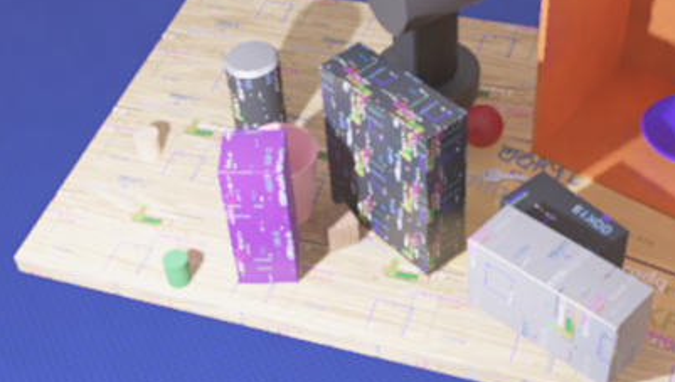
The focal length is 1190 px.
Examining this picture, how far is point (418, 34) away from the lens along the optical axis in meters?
1.41

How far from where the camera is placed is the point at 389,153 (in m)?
1.23

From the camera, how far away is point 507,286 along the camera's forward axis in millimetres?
1206

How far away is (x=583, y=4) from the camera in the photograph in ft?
4.41

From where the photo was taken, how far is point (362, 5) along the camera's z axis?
1.66 m

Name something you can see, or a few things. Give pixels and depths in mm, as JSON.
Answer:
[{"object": "cylinder", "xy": [177, 268], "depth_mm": 1293}, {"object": "box", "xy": [260, 206], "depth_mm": 1224}, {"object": "cube", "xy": [337, 228], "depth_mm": 1317}]

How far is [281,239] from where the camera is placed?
126.0 cm
